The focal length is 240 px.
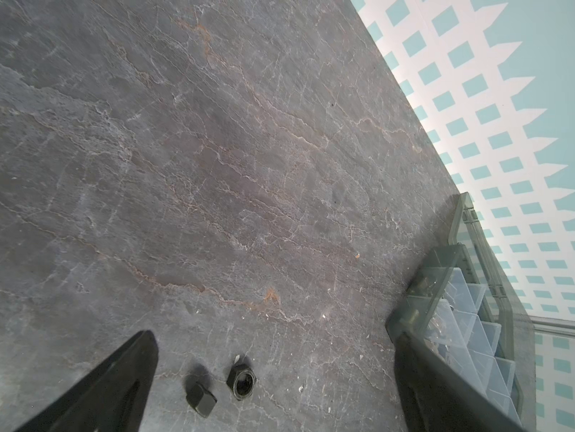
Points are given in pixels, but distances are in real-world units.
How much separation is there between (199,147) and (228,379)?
0.189 metres

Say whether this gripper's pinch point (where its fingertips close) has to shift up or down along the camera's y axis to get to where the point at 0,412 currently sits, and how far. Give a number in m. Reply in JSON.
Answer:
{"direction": "down", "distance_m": 0.053}

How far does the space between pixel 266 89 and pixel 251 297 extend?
0.213 metres

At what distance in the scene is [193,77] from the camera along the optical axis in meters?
0.221

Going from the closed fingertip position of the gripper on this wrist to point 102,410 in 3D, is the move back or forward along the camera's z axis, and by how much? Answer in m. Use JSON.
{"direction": "back", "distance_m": 0.024}

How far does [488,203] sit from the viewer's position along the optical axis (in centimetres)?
60.2

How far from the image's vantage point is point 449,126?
20.63 inches

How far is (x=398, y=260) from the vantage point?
0.380 metres

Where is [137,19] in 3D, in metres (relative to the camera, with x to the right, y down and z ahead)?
(-0.132, -0.160, 0.197)

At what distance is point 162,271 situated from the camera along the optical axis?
18.4 cm

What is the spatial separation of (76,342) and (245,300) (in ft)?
0.399

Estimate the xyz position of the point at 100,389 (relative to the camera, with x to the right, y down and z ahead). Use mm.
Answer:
(-55, 48, 69)

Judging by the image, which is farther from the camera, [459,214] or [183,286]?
[459,214]

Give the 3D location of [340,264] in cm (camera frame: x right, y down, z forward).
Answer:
(6.5, 5.5, 30.4)

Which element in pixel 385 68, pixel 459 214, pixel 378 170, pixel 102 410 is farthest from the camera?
pixel 459 214

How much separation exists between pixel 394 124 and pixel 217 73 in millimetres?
327

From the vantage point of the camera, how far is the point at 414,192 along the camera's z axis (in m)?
0.440

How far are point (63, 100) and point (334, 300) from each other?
301mm

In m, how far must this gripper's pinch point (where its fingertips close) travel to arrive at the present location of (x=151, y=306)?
0.127

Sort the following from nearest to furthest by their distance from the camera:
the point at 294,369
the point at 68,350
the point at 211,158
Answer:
the point at 68,350 → the point at 211,158 → the point at 294,369

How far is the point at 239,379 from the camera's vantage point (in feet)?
0.677

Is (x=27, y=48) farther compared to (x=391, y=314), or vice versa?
(x=391, y=314)

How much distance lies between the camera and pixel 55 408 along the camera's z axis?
0.192 ft

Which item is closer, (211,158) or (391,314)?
(211,158)

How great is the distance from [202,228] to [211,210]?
0.017 meters

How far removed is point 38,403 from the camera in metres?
0.136

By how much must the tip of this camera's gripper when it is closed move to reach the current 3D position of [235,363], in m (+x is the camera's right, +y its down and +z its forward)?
(-0.039, 0.070, 0.114)
